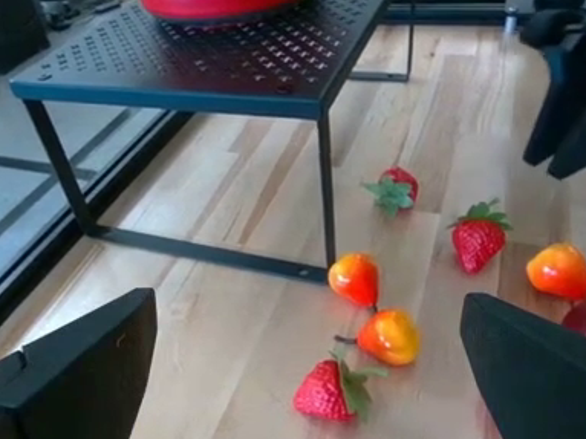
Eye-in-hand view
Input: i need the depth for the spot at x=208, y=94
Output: 10.9 in
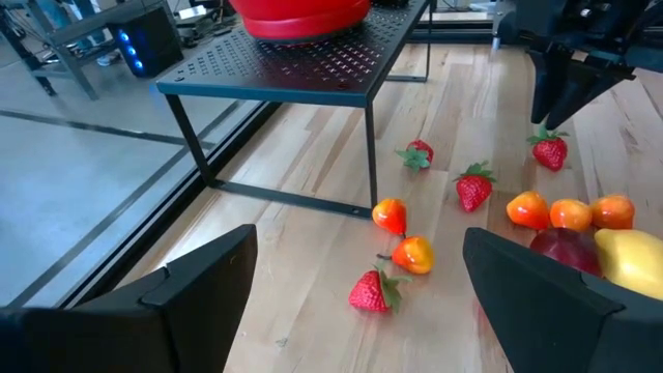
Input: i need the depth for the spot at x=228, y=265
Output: 3.3 in
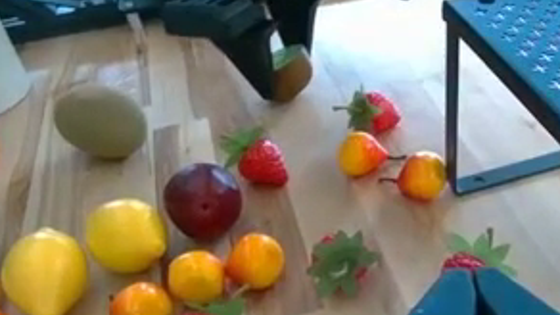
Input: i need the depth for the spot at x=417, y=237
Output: 15.0 in
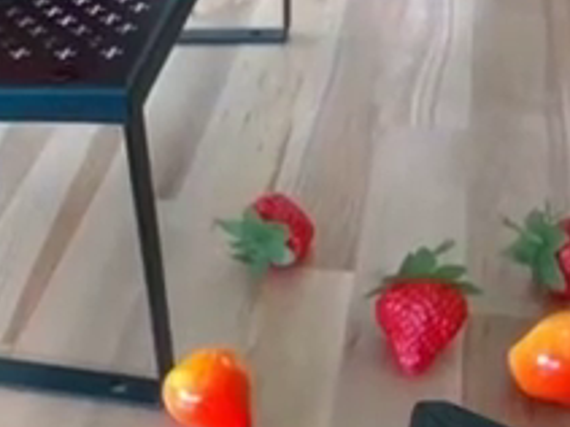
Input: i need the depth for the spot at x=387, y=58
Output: 21.7 in
